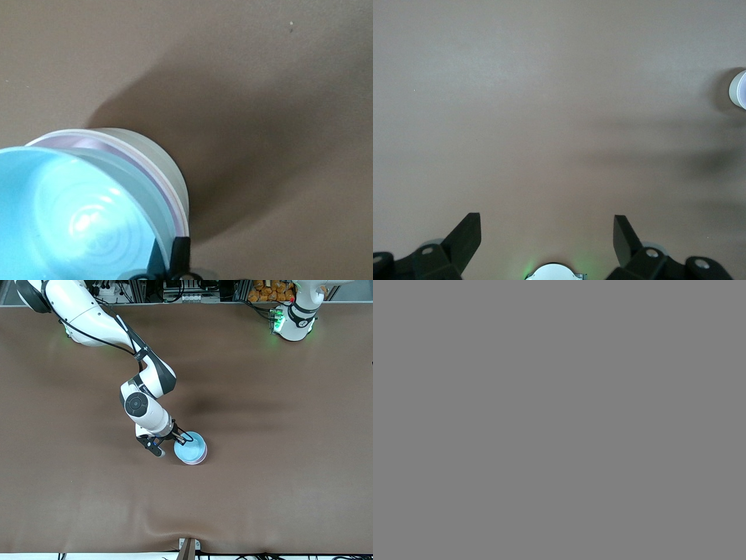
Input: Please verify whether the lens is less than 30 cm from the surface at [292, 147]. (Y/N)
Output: Y
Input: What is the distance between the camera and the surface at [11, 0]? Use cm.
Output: 21.7 cm
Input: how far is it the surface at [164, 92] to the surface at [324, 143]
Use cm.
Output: 10.5 cm
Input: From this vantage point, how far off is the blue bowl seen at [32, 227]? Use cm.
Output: 19.7 cm
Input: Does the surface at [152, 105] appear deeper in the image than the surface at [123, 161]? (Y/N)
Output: Y
